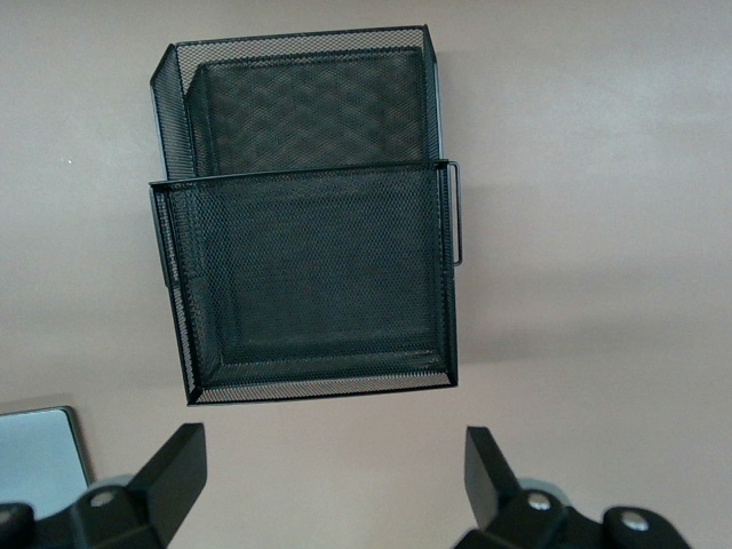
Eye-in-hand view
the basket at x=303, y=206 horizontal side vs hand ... left
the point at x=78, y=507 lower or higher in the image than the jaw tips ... lower
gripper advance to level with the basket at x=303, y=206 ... 36.3 centimeters
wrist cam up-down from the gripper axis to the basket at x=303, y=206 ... up: 9.9 centimeters
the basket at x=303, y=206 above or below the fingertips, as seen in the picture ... above
